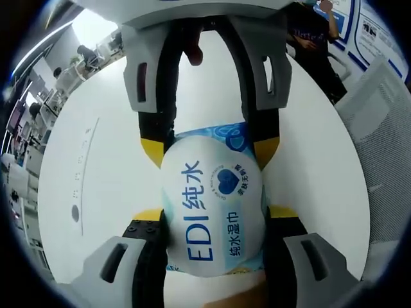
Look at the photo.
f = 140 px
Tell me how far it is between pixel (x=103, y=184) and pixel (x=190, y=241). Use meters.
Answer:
0.201 m
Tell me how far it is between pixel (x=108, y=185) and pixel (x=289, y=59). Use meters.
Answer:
0.519 m
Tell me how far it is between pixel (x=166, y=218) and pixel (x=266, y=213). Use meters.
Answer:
0.075 m
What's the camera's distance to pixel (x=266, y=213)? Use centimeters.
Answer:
8.9 cm
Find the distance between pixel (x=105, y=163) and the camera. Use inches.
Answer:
7.6 in
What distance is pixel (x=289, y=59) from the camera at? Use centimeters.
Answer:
28.0 cm
